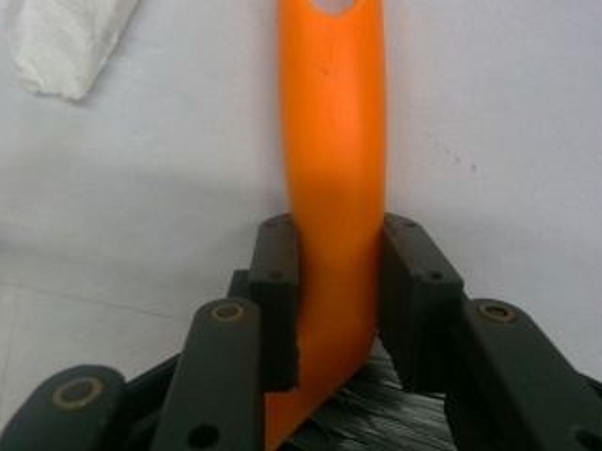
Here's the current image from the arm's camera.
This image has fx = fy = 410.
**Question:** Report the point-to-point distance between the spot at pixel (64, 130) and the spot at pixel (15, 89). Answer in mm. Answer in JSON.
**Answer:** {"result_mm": 16}

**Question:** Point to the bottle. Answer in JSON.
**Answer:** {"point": null}

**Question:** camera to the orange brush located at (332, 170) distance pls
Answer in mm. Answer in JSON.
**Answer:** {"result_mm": 82}

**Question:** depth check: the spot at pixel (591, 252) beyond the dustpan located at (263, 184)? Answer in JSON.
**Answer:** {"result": null}

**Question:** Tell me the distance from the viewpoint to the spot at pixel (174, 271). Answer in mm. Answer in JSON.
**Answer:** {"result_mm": 109}

